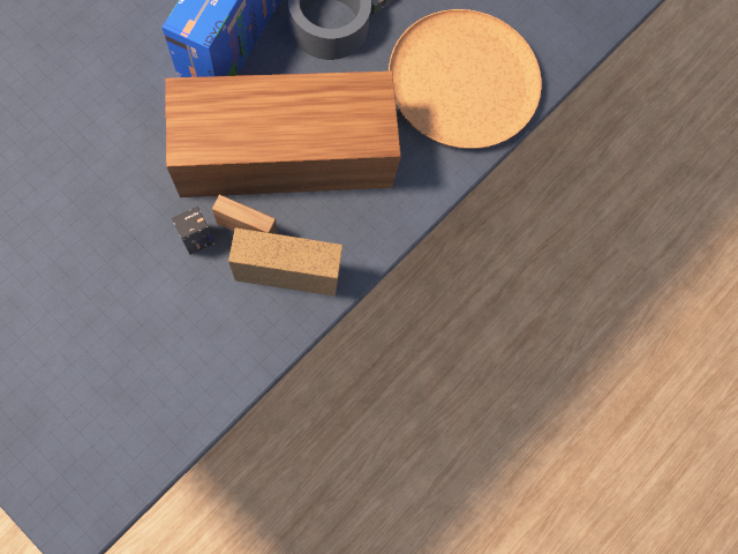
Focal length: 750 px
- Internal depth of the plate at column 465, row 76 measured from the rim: 1.3 centimetres
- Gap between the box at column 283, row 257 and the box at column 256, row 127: 6.9 centimetres
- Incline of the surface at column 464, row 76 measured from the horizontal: 0°
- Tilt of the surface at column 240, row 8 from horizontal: 89°
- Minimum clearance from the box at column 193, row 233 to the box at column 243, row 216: 1.3 centimetres
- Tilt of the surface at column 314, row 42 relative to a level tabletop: 89°
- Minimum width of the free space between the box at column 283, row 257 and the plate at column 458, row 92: 19.4 centimetres
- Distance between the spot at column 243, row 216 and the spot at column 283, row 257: 7.9 centimetres
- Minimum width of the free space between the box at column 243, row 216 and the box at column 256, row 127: 1.8 centimetres
